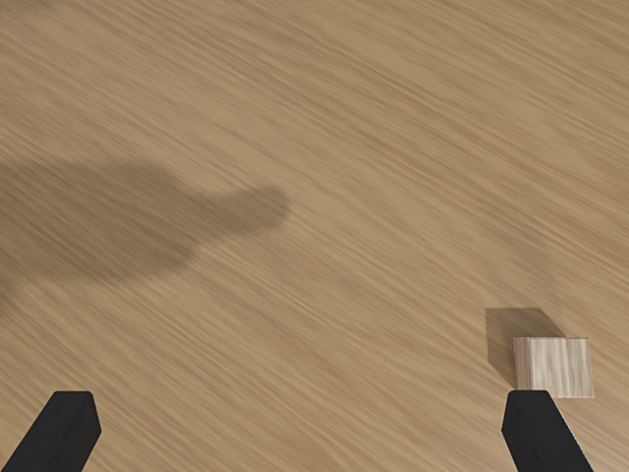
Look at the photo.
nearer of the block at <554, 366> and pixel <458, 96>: block at <554, 366>
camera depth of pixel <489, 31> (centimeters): 31.8
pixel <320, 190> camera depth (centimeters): 31.0
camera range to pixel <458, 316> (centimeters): 28.8
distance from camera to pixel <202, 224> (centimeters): 31.4
